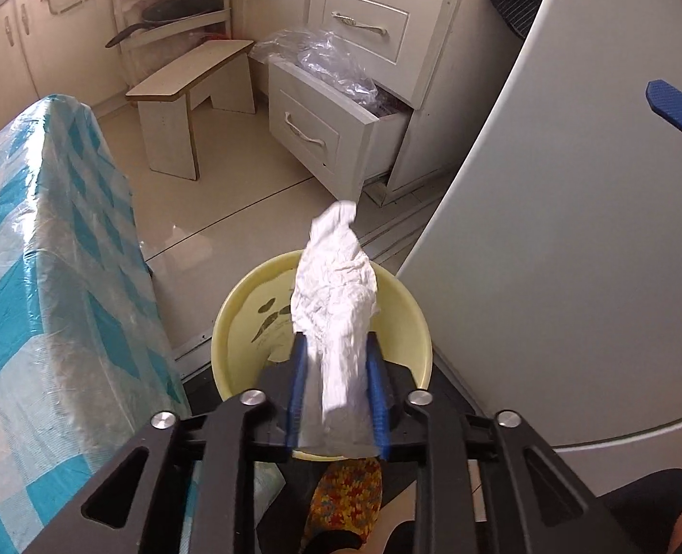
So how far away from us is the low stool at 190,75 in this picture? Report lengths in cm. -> 48.6
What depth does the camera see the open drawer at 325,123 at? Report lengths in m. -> 0.468
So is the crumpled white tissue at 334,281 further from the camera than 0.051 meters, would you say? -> yes
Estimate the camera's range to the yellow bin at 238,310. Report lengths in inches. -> 11.7
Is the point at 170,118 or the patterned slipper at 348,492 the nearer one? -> patterned slipper at 348,492
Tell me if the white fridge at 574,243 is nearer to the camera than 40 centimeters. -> yes
